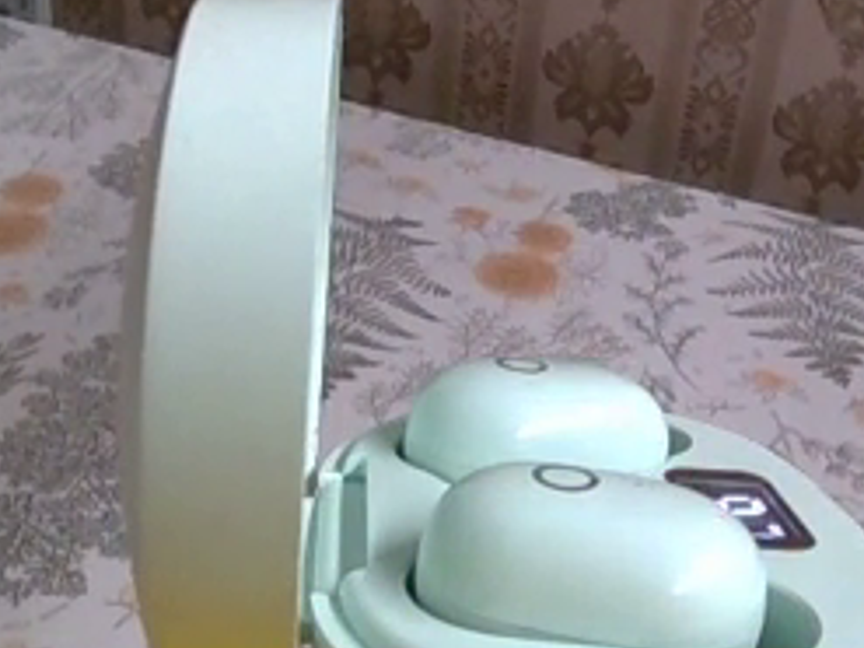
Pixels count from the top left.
In image pixel coordinates, with x growing rightward, does the seated earbud @ x=554, y=551 have a smaller x value than the lid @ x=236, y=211? no
If this photo were flipped left to right, would the lid appear to the left or right of the seated earbud @ x=554, y=551? right
Cropping away the lower part of the picture bit by bit, which of the seated earbud @ x=554, y=551 or the lid is the last to remain? the lid
If the image is read out row by row starting from the top, is the seated earbud @ x=554, y=551 reached after the lid? yes
